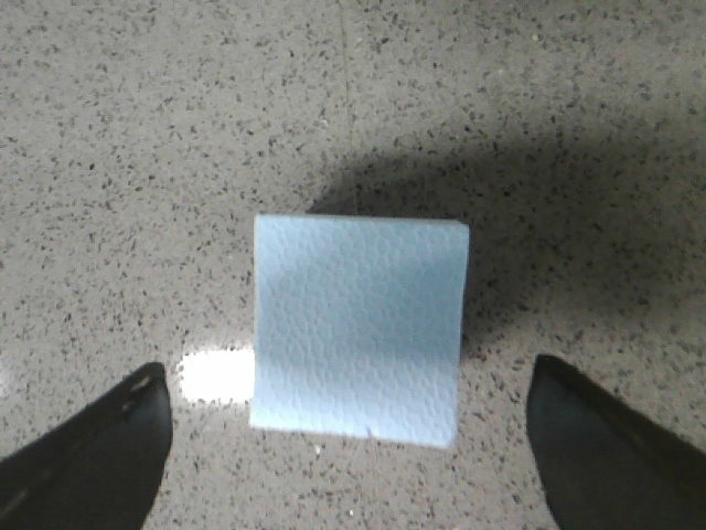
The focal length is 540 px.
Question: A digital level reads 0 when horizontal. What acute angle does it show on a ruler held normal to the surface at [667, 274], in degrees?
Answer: 90

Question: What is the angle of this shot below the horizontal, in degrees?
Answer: 80

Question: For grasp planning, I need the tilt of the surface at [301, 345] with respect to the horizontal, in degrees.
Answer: 2

